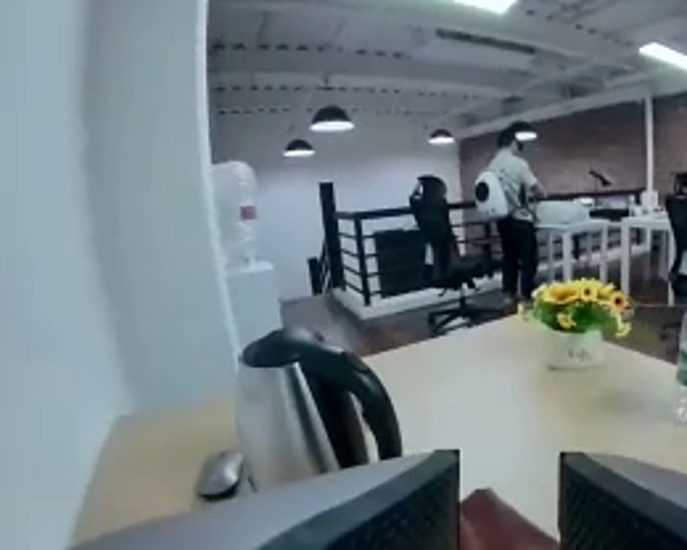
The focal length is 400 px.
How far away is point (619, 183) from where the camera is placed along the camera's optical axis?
415.9 centimetres

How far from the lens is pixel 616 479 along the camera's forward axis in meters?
0.068

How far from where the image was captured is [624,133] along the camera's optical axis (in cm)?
399.7

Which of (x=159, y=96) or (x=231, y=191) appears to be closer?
(x=159, y=96)

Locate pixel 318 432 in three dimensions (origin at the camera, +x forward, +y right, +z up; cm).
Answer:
(43.1, -3.3, -16.7)

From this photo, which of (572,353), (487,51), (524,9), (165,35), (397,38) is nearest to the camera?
(572,353)

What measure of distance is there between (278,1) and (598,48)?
11.175 ft

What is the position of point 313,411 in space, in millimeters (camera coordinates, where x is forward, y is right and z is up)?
(431, -37, -143)

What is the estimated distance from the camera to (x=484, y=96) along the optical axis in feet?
16.664

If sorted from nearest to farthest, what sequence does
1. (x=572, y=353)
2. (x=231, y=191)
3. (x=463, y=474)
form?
(x=463, y=474) < (x=572, y=353) < (x=231, y=191)

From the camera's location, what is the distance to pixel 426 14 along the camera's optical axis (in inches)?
127.99

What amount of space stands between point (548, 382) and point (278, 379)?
489 millimetres

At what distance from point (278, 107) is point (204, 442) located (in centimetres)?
561.1

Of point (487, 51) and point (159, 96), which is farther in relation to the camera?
point (487, 51)

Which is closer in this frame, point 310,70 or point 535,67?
point 535,67

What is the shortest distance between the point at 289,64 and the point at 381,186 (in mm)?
2042

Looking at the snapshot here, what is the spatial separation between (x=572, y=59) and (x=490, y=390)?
5.025 m

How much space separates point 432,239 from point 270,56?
11.094 feet

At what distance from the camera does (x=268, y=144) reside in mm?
5794

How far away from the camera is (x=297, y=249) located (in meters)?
5.918

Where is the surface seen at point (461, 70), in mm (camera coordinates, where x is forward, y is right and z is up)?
(4958, 1438, 2828)

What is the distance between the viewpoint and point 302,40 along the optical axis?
14.461ft

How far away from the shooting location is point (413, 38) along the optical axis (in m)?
4.153
